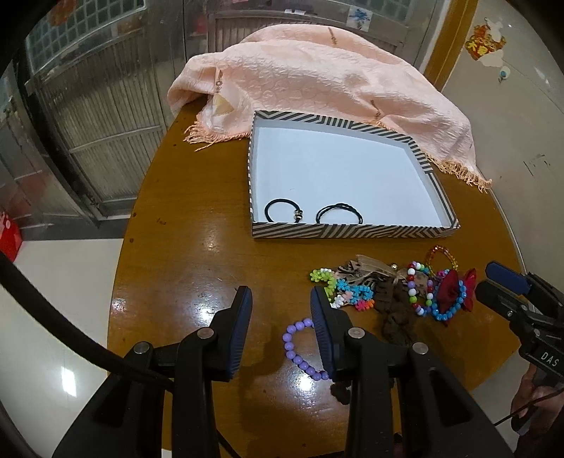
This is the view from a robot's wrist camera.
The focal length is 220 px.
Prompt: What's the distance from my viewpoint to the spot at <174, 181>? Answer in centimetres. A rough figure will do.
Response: 28

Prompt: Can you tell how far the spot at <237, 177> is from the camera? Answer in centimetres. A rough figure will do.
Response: 30

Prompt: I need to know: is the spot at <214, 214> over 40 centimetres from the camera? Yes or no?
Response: no

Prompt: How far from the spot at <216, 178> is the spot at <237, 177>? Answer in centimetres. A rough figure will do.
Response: 3

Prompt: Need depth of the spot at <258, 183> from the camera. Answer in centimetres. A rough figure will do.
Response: 29

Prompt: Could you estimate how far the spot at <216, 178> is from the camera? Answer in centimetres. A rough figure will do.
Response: 29

